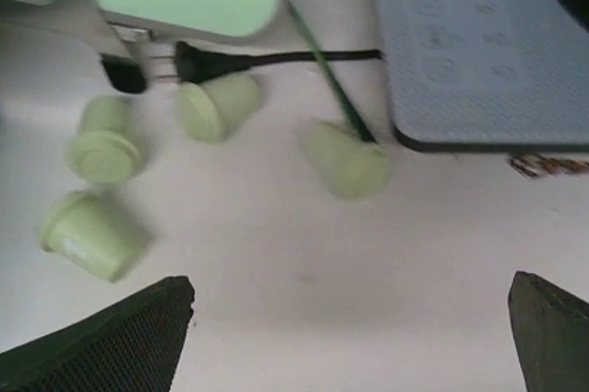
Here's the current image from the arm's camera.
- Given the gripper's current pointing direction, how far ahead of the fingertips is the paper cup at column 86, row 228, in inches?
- 3 in
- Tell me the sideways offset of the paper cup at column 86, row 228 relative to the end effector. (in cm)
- left 12 cm
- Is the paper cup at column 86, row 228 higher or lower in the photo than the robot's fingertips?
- higher
